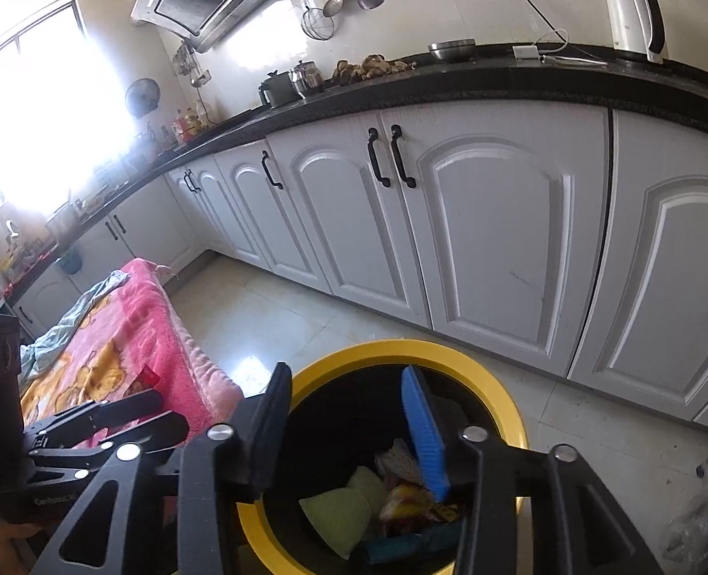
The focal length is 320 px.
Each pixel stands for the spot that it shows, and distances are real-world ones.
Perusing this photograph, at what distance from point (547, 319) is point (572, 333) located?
65mm

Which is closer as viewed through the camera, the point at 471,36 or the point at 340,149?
the point at 340,149

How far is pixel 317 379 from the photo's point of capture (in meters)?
0.342

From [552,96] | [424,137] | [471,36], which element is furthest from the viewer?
[471,36]

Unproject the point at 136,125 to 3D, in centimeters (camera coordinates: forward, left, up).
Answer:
(169.9, 159.6, 121.4)

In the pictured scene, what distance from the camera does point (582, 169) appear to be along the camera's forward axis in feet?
1.116

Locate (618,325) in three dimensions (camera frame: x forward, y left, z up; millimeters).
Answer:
(433, -494, -66)

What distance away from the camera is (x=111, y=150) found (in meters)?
1.619

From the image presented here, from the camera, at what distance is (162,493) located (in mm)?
62

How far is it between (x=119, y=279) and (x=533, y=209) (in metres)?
0.971

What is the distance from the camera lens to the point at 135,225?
1.521 m

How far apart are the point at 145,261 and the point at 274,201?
1.470 ft

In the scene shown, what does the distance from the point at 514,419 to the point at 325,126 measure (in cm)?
63.2

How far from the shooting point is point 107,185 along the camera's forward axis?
1610mm

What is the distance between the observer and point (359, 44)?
94.0 centimetres

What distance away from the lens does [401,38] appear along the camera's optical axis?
833mm

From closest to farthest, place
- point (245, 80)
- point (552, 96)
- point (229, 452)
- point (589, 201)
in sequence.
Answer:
1. point (229, 452)
2. point (552, 96)
3. point (589, 201)
4. point (245, 80)

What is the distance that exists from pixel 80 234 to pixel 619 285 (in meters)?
2.201

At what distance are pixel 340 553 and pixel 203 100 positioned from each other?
8.245ft

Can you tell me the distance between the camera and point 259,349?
118.8 cm

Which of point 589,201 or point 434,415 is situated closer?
point 434,415

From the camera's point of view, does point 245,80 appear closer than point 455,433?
No

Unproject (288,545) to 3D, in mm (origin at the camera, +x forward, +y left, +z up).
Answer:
(218, 60, -241)
